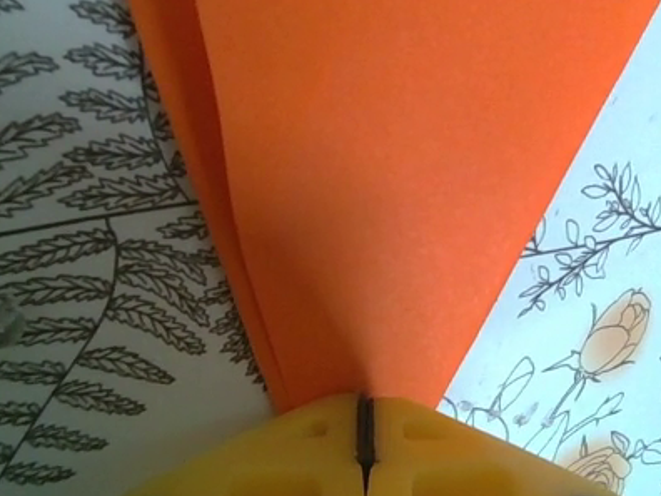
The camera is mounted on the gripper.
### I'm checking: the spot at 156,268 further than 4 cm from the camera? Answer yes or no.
Yes

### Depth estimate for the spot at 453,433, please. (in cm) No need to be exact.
Around 8 cm.

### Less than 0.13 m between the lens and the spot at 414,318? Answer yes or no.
Yes

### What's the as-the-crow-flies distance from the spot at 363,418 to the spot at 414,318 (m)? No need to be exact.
About 0.02 m apart.

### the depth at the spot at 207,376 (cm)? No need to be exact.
I'd say 8 cm.

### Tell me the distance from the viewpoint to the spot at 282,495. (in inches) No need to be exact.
Its depth is about 3 in.

